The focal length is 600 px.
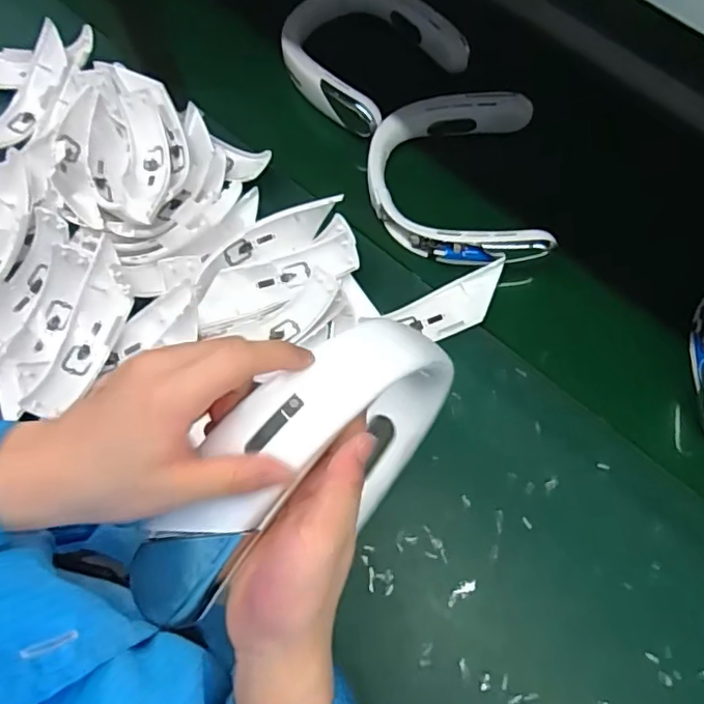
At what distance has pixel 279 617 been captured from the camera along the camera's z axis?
27.0cm

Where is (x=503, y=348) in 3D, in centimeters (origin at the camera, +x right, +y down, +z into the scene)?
(16.0, -0.4, 61.9)

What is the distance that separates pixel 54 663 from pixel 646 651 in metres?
0.492

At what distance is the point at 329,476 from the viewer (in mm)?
288

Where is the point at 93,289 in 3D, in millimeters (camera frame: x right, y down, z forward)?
(-256, -63, 611)

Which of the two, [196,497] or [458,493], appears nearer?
[196,497]

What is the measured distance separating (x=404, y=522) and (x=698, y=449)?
33.8cm

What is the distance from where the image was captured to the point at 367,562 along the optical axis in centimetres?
55.4

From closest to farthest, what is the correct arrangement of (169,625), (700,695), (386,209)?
(169,625) < (700,695) < (386,209)

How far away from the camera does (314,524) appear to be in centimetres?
27.7

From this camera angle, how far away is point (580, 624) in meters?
0.541

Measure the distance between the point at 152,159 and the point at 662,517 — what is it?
0.652m

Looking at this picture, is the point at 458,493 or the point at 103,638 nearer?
the point at 103,638

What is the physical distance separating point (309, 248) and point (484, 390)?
0.235m

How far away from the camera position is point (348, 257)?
0.607 meters

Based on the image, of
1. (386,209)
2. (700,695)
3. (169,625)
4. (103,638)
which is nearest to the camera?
(103,638)

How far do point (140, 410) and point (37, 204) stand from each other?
0.438 metres

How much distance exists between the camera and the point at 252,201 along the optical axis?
2.192ft

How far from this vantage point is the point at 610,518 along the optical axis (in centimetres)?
56.7

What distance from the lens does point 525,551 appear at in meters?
0.559

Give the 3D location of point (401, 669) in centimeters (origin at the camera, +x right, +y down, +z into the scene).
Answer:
(4.5, 27.8, 53.4)

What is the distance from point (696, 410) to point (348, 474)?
48.2 centimetres

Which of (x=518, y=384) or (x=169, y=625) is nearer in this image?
(x=169, y=625)
